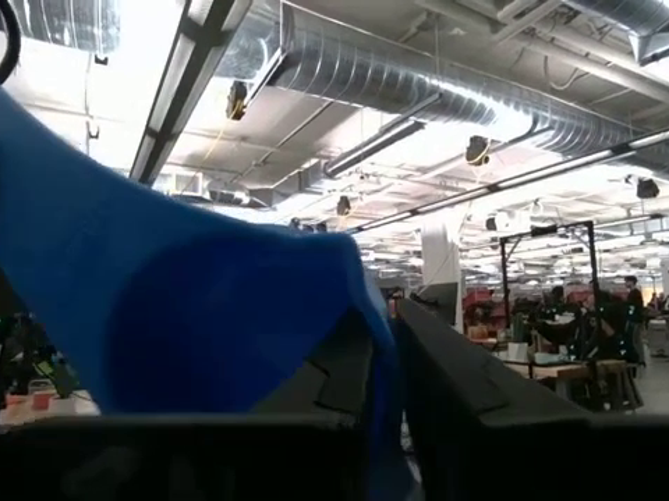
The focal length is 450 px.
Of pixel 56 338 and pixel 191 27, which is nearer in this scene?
pixel 56 338

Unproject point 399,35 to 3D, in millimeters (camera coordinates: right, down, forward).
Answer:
(439, -1457, 3019)

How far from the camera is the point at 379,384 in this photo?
86mm

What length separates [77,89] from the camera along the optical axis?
122.84 inches

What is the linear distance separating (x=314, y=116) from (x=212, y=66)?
2.088 meters

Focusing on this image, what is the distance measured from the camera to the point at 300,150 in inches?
183.42

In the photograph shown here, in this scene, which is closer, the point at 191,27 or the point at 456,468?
the point at 456,468

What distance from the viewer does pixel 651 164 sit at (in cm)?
444.6

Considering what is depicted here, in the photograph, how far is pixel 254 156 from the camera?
185.47 inches

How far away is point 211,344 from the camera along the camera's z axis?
107 mm

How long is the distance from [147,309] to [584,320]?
3967mm

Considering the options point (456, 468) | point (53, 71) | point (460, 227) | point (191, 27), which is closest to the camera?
point (456, 468)

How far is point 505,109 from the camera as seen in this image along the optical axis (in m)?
3.558

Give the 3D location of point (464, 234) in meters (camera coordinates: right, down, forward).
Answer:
(1.510, -0.187, 5.179)

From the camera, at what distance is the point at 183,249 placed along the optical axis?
0.106m

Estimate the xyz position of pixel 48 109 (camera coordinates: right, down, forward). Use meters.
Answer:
(-2.116, -1.046, 3.340)

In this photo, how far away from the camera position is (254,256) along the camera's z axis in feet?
0.343

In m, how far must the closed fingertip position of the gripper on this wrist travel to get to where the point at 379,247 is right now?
5.333

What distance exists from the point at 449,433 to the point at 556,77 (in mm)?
4204

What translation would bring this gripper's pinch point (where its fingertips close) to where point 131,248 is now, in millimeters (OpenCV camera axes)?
(-62, -19, 1)

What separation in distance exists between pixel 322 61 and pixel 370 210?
2.773 metres

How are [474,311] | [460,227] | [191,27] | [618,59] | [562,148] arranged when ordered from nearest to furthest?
[191,27]
[618,59]
[562,148]
[474,311]
[460,227]

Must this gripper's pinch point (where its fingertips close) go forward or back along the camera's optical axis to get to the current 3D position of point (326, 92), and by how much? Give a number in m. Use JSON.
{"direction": "forward", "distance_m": 2.940}

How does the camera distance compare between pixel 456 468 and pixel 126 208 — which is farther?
pixel 126 208

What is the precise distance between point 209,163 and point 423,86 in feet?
8.287

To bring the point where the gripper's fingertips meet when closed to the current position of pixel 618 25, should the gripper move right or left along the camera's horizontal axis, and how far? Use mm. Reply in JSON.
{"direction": "right", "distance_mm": 1573}

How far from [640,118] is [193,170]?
4569mm
